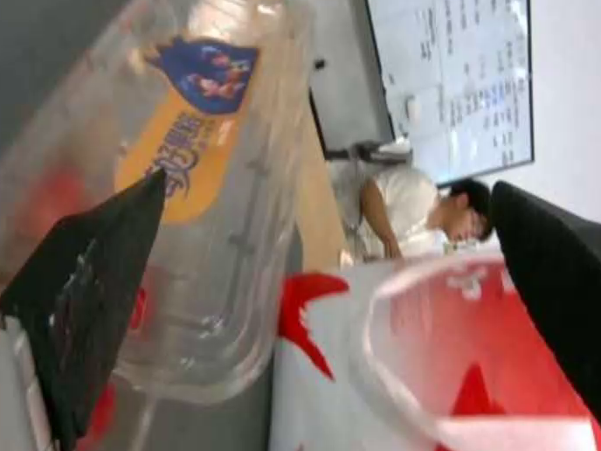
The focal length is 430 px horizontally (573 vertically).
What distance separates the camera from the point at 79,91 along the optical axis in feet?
0.735

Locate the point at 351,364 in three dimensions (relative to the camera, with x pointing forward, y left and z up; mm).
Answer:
(359, -42, -87)

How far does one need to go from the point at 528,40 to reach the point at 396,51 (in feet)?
2.805

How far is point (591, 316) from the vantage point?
9.2 centimetres

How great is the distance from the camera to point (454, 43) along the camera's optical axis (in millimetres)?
2876

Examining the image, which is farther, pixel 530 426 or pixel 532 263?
pixel 530 426

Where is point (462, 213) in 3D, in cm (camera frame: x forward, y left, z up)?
(227.3, -86.1, 4.9)

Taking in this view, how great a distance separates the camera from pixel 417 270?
329 mm

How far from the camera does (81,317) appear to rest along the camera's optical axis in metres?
0.082

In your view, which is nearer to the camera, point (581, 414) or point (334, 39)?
point (581, 414)

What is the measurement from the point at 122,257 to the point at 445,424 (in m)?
0.224

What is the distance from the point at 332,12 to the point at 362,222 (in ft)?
5.092

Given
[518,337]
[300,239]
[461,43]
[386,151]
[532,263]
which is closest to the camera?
[532,263]

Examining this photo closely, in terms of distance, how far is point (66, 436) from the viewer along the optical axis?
0.254 feet

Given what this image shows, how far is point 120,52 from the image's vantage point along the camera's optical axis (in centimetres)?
25.6

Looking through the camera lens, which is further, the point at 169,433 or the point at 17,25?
the point at 169,433

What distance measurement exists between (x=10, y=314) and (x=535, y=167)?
3555 mm

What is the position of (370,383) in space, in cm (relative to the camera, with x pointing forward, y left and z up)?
(34.0, -5.5, -9.3)

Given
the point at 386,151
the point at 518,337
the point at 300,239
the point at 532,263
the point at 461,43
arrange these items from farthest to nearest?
the point at 461,43 > the point at 386,151 > the point at 300,239 > the point at 518,337 > the point at 532,263

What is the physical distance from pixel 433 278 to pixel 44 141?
271 millimetres

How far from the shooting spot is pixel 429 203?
7.627 ft

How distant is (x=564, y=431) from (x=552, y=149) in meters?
3.293

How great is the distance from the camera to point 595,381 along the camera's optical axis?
3.61 inches
